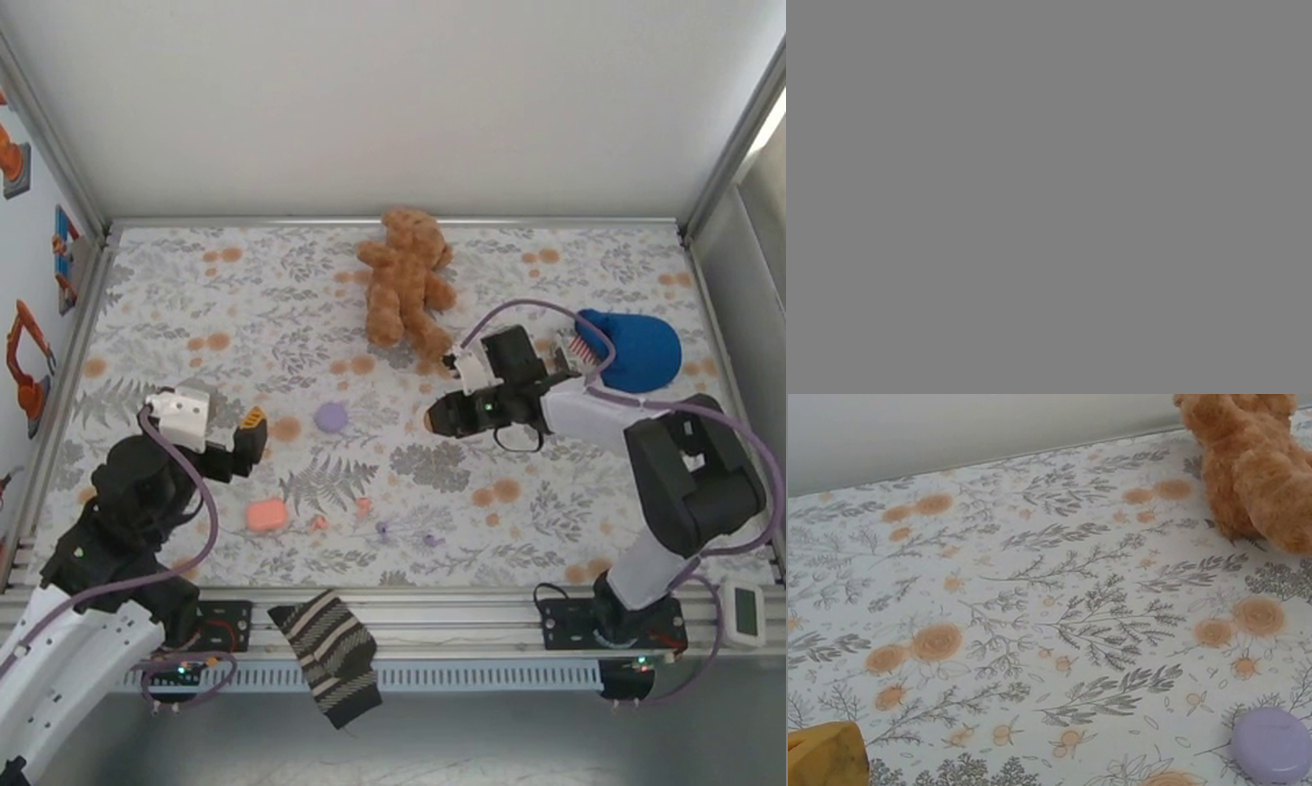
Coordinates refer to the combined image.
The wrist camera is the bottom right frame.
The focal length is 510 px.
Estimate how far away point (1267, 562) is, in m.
0.461
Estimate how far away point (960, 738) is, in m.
0.345
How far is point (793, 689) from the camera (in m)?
0.383
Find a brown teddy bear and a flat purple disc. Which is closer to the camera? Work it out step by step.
Brown teddy bear: pixel (1276, 479), depth: about 39.2 cm
Flat purple disc: pixel (1272, 745), depth: about 31.0 cm
Comparison: 31.0 < 39.2
Closer to the camera: flat purple disc
